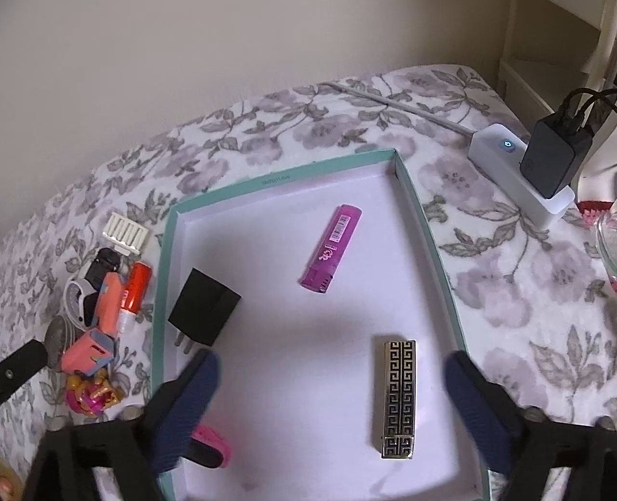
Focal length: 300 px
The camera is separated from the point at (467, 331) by 0.191 meters.
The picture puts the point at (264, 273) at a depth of 0.253 meters.
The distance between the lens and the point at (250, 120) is 0.378 meters.
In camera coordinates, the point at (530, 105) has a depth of 0.313 meters.
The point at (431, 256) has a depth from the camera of 0.206 meters.
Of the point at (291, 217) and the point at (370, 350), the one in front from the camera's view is the point at (370, 350).
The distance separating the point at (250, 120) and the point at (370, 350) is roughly 0.332 meters.
